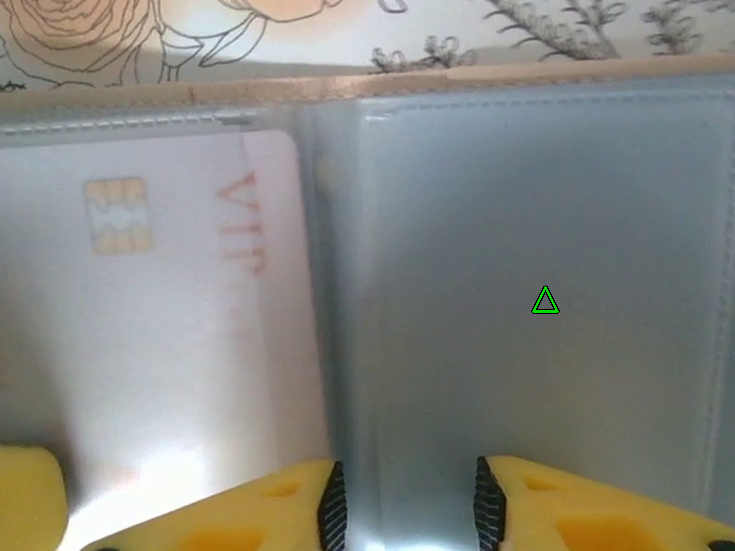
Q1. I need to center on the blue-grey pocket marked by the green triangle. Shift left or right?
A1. right

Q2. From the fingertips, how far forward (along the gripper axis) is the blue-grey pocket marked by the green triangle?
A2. 0.9 cm

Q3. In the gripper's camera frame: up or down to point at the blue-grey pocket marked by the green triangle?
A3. up

